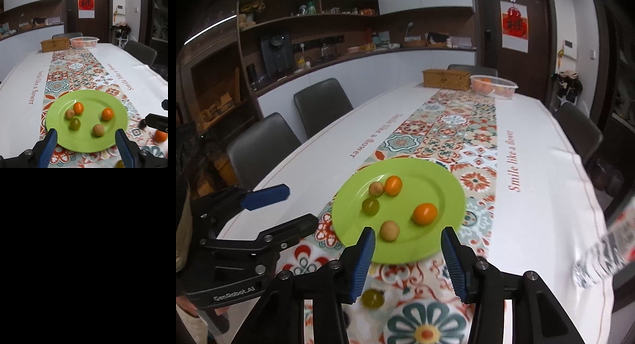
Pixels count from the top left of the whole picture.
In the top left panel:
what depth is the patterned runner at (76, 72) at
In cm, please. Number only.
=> 53.9
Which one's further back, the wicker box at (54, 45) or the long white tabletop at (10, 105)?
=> wicker box
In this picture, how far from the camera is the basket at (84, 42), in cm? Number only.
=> 90.9
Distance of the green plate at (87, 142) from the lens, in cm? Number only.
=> 22.1
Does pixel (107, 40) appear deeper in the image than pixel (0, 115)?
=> yes
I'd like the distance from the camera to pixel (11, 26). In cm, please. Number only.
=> 163.2
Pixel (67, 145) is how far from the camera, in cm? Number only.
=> 20.8
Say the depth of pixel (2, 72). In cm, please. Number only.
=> 118.0
